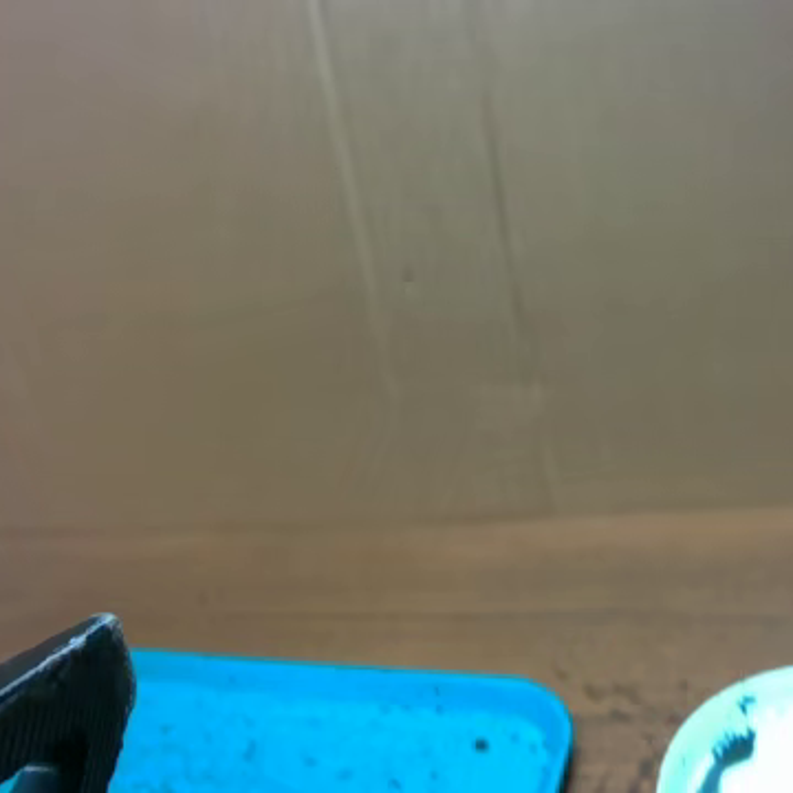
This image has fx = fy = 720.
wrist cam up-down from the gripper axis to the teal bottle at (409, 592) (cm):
No teal bottle in this image.
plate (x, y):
(741, 739)
